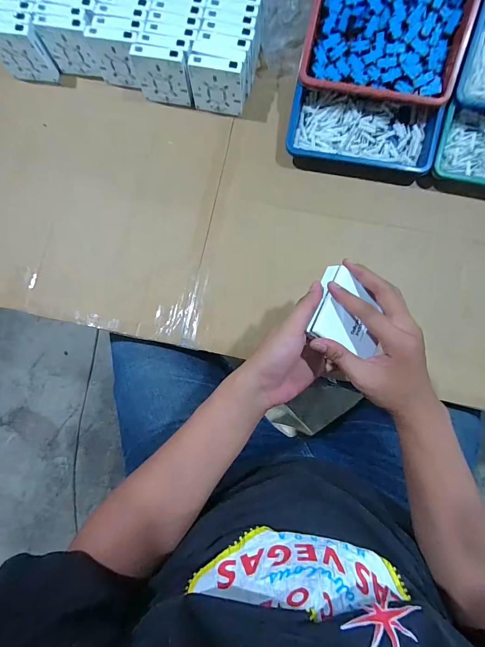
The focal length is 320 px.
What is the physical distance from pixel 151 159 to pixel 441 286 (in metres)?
0.533

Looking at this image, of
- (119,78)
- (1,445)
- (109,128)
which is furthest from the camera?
(1,445)

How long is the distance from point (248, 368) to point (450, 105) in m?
0.512

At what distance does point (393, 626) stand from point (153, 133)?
0.674m

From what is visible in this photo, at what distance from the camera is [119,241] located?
552mm

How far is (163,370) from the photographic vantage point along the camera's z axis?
502 millimetres

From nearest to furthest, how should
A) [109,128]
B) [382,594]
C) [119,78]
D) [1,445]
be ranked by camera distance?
[382,594] → [109,128] → [119,78] → [1,445]

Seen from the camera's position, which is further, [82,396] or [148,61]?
[82,396]

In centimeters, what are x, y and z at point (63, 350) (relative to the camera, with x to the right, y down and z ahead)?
(-70.5, 10.5, 124.6)

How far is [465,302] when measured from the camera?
1.666 feet

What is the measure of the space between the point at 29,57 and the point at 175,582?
2.584 ft

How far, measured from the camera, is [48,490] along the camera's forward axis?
1.184 meters

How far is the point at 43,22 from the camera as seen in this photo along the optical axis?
1.653 ft

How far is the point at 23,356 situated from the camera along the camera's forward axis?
1239mm

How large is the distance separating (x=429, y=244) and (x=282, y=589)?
510 millimetres

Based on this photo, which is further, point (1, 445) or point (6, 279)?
point (1, 445)

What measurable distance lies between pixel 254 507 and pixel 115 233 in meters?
0.471

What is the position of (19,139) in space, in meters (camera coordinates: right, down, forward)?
(-0.402, -0.333, 0.571)

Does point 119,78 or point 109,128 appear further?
point 119,78

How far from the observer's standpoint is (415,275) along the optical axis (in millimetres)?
524

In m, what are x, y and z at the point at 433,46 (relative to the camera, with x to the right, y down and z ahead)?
(0.288, -0.418, 0.479)

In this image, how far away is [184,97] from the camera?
553 mm

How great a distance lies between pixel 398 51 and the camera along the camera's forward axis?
0.484m
